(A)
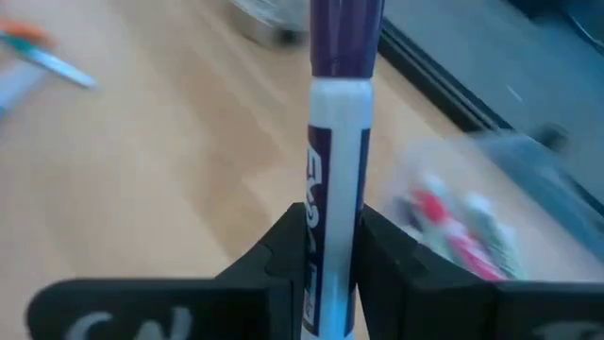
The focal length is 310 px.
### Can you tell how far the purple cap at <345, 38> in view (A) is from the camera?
7 centimetres

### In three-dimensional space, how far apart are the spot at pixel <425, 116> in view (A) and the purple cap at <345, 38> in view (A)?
32 centimetres

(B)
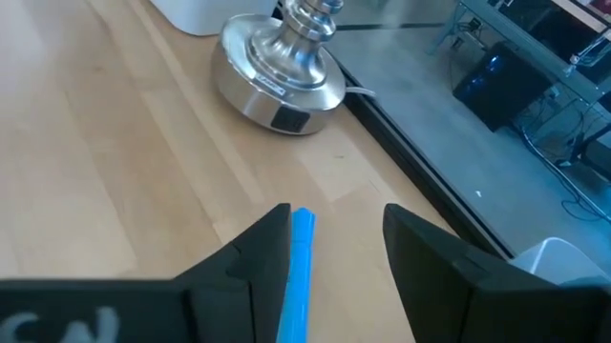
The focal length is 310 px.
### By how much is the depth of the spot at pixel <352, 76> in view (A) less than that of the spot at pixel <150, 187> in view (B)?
13 centimetres

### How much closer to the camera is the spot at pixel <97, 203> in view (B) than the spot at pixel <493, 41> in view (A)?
171 centimetres

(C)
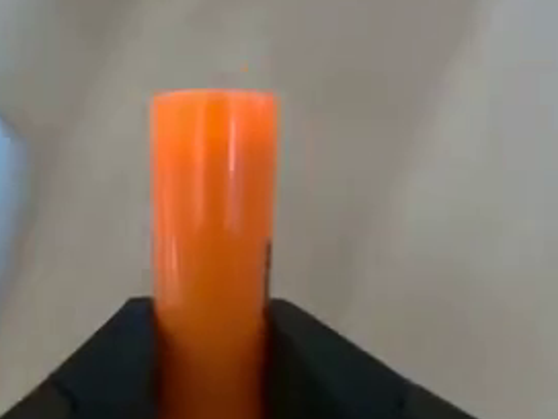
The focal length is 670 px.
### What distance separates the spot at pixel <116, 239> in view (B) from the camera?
18 centimetres

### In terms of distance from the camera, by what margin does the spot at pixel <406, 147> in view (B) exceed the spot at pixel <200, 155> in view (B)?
8 centimetres

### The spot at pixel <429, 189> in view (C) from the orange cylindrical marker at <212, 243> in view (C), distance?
11 centimetres

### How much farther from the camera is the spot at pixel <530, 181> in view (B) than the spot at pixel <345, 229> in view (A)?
199 centimetres

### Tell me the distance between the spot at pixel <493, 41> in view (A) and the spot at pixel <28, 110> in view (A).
230 centimetres

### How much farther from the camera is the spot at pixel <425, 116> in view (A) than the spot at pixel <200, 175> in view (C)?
27 centimetres

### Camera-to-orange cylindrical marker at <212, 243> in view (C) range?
9 centimetres

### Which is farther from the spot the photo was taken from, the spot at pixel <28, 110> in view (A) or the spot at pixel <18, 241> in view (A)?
the spot at pixel <28, 110> in view (A)

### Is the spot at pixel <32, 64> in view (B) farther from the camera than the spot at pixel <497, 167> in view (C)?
yes

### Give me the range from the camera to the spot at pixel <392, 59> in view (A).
38 centimetres

